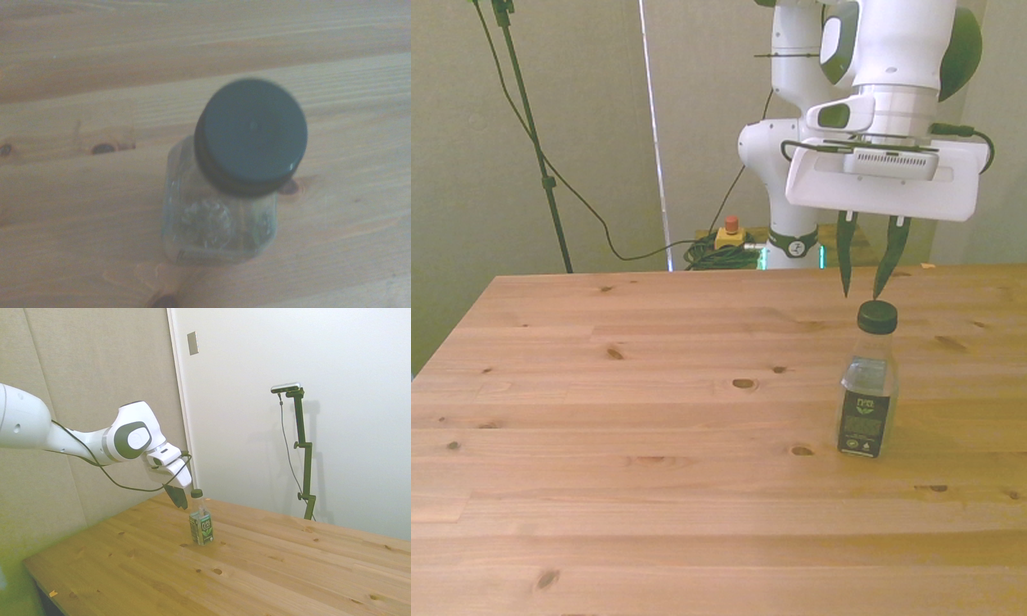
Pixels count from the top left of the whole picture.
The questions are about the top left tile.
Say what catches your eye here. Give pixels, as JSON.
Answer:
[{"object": "bottle", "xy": [221, 219]}]

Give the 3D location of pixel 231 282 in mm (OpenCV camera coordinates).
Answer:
(22, 98, 309)

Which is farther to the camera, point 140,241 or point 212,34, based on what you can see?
point 212,34

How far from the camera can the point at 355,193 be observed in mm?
340

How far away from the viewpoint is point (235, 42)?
0.380m

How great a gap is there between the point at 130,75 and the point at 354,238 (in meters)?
0.243

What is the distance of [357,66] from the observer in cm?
38.2

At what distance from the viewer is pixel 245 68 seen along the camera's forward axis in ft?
1.220

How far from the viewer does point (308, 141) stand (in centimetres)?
35.5

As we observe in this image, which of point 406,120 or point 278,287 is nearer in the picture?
point 278,287

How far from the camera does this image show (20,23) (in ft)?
1.208

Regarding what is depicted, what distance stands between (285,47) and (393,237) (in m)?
0.200

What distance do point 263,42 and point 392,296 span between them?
252 millimetres

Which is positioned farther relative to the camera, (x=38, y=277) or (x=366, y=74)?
(x=366, y=74)

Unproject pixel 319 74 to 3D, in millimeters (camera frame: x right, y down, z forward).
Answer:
(111, -82, 376)

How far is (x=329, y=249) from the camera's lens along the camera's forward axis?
1.059 feet

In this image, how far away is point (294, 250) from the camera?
32.0 cm

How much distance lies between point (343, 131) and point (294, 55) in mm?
88
